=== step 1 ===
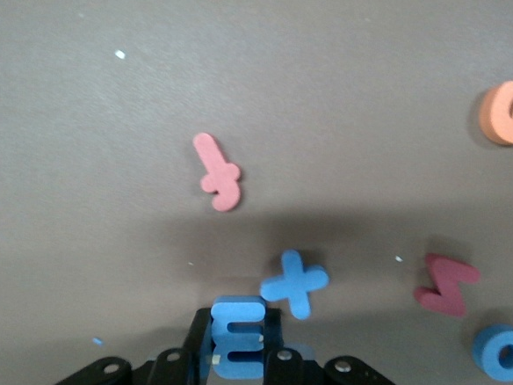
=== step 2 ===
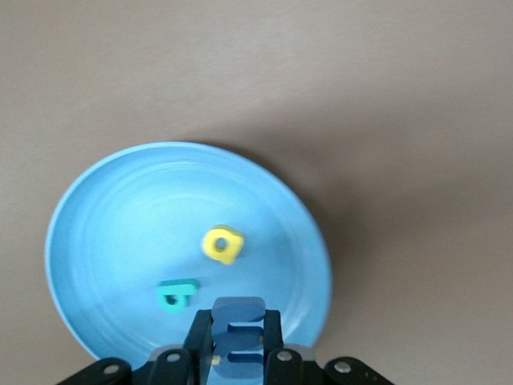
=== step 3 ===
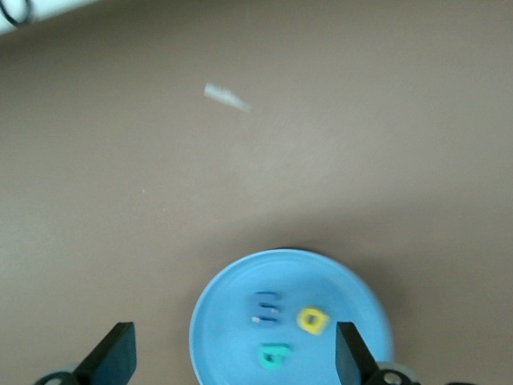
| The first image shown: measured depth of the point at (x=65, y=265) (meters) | 0.155 |
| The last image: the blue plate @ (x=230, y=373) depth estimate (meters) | 0.356 |
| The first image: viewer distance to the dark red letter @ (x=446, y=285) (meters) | 0.146 |
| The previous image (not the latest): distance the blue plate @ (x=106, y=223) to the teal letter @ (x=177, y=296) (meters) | 0.073 |
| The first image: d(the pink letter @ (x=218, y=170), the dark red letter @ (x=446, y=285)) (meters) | 0.111 |
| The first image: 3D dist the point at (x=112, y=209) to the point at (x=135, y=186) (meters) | 0.015 |
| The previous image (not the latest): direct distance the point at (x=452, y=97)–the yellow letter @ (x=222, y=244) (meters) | 0.179 |
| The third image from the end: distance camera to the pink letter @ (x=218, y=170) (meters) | 0.147 |
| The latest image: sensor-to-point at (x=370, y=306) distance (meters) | 0.327 |
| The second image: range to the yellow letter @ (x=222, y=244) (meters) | 0.241 |
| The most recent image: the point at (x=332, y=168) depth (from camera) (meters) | 0.352 |
